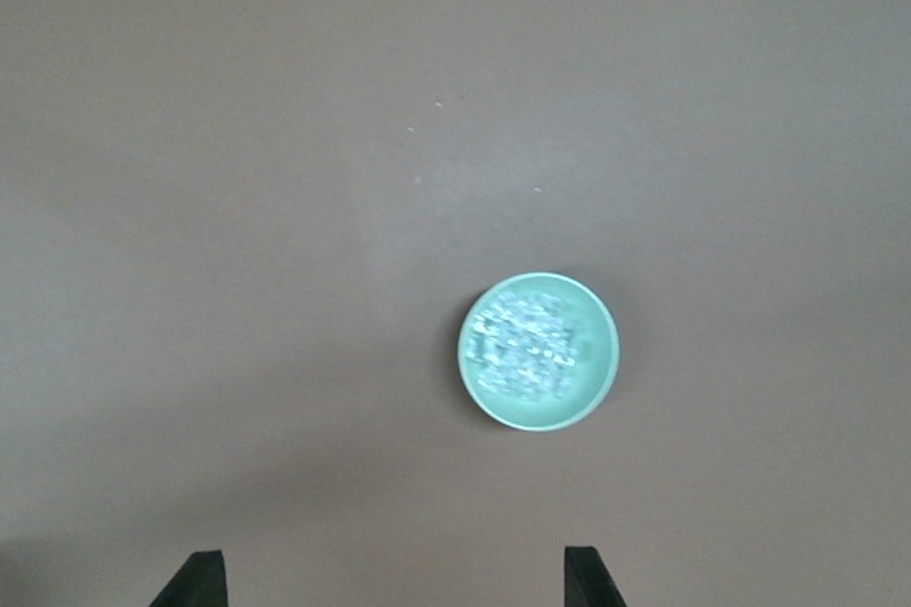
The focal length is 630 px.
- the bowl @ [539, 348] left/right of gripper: right
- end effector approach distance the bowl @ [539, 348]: 39.8 cm
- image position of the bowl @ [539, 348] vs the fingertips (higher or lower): higher
